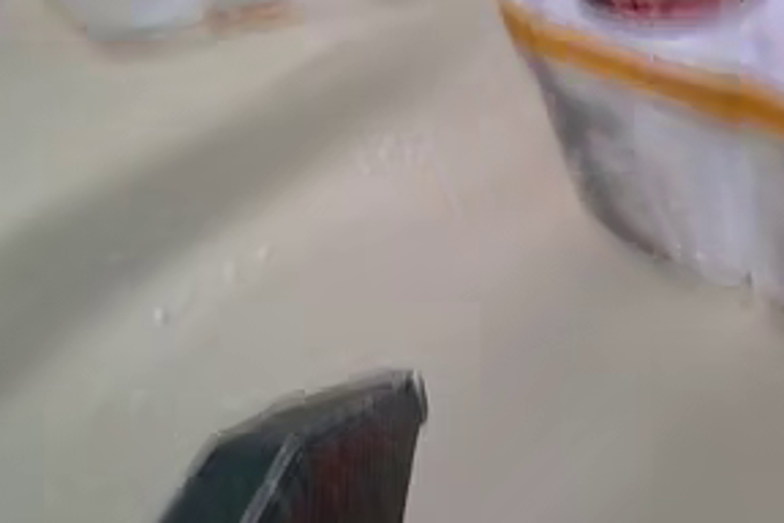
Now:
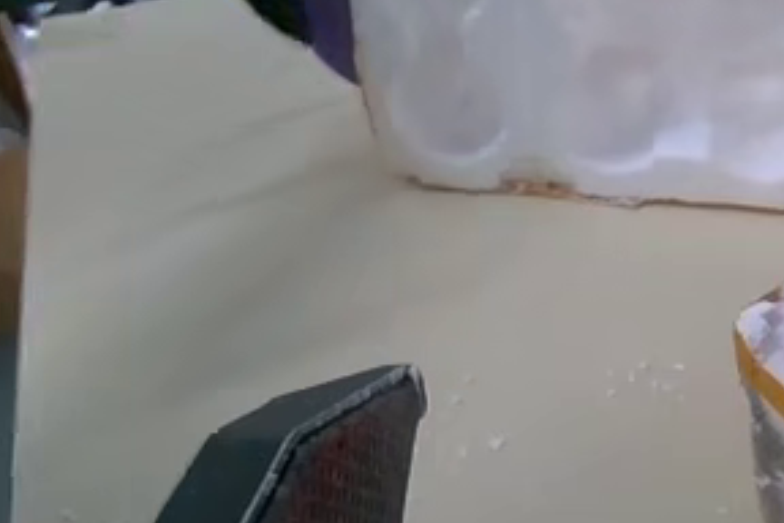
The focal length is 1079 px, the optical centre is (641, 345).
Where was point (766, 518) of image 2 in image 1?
[590, 207]
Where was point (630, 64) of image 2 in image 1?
out of view
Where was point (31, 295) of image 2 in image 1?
out of view
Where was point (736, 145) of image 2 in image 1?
out of view
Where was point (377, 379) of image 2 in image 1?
on the gripper
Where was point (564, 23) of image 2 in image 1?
out of view
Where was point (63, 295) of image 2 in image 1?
out of view
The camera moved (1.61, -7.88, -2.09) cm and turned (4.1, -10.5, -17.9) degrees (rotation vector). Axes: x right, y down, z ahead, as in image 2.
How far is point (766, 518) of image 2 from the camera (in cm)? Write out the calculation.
In image 1: (590, 207)
Lens distortion: small
Without the rotation = (590, 207) rotated by (-4.1, 10.5, 17.9) degrees = (819, 305)
Parallax in y = 305 − 518 = -213 px
Pixels from centre = 305 − 345 = -40 px
Depth = (focal length × move down − pixels from centre × move ahead) / parallax = (1079 × (-7.88) − (-40) × (-2.09)) / (-213) = (-8502.52 − 83.6) / (-213) = -8586.12 / (-213) = 40.3 cm
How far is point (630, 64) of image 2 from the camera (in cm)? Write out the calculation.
In image 1: out of view, so can't triangulate
Estimated depth ≈ 53.4 cm
